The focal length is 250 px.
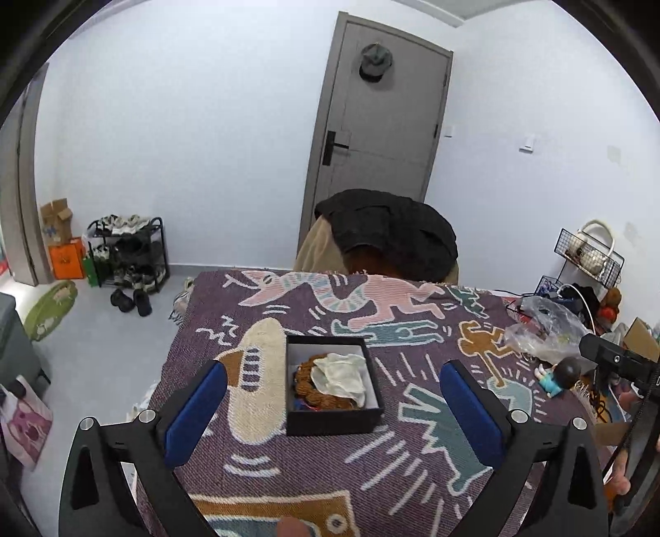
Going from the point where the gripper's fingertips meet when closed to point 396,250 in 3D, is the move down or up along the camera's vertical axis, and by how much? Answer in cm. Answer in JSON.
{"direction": "up", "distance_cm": 15.0}

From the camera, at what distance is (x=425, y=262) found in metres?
0.76

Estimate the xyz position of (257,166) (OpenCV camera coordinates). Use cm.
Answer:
(-48.3, -77.5, 145.4)

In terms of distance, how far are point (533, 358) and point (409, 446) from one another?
404mm

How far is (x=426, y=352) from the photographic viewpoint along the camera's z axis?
16.35 inches

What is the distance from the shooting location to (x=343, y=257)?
71.2 centimetres

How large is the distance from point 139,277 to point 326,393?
1.76 m

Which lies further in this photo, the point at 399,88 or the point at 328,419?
the point at 399,88

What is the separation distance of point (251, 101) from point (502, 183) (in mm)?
1518

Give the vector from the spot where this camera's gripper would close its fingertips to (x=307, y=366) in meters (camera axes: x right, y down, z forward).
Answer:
(-0.030, 0.064, 0.176)

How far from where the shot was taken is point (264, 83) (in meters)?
1.16

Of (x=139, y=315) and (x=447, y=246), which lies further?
(x=139, y=315)

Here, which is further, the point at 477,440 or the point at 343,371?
the point at 343,371

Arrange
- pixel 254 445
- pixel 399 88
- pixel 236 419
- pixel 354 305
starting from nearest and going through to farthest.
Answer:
pixel 254 445 < pixel 236 419 < pixel 354 305 < pixel 399 88

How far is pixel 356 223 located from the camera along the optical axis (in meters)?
0.70

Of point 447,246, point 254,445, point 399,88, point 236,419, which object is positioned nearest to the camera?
point 254,445

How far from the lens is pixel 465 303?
1.890 feet

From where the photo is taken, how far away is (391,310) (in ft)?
1.67

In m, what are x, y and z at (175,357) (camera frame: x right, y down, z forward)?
(-0.223, 0.099, 0.301)

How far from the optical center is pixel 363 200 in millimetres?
750

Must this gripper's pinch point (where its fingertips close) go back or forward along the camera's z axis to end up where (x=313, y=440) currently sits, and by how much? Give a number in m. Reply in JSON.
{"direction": "forward", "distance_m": 0.125}

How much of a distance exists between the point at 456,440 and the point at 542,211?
105.9cm

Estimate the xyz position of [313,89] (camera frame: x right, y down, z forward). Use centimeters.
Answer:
(-11.9, -124.0, 123.6)

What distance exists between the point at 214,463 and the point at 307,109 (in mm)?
1709

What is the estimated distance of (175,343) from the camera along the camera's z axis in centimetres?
32.2

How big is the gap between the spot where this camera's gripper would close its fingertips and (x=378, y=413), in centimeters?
16.1

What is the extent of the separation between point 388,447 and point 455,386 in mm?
222
